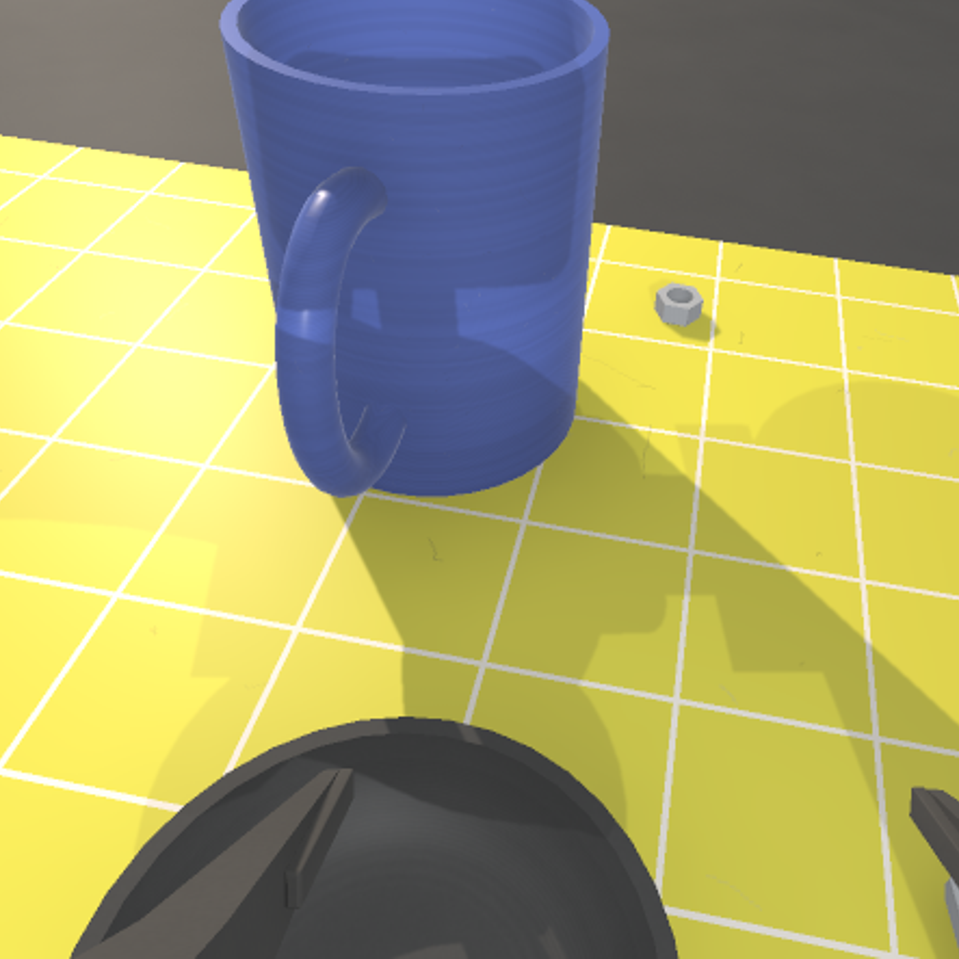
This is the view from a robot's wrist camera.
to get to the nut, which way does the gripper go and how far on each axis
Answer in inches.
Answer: 0.9 right / 2.9 up / 6.1 forward
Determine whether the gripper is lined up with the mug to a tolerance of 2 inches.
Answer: No.
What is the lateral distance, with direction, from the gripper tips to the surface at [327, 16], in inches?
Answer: 2.5 left
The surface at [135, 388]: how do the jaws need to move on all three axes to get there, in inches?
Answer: 5.0 left / 2.0 up / 4.6 forward
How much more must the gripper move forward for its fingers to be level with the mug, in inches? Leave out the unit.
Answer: 1.8
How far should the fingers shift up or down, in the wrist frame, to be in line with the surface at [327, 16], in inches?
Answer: 5.4 up
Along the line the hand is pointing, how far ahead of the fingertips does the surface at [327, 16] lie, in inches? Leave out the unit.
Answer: 3.5
